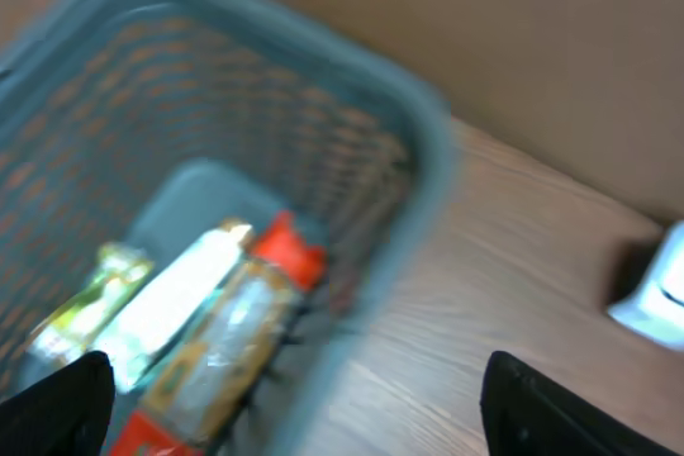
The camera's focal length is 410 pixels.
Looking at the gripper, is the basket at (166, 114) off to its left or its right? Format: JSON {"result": "left"}
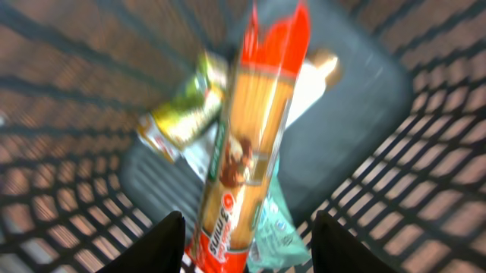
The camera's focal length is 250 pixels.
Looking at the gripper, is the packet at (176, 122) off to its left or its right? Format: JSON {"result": "left"}
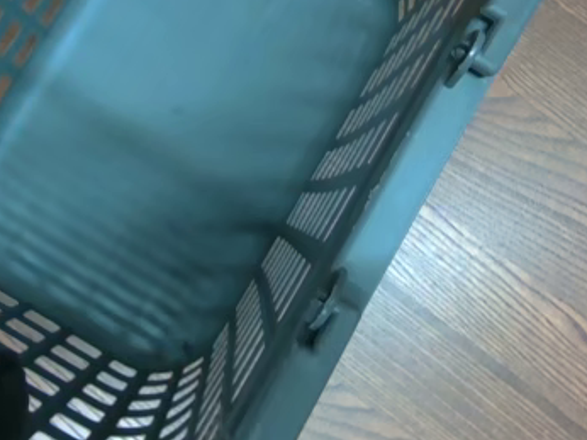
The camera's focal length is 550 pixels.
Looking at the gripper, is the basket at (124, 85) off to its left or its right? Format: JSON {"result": "left"}
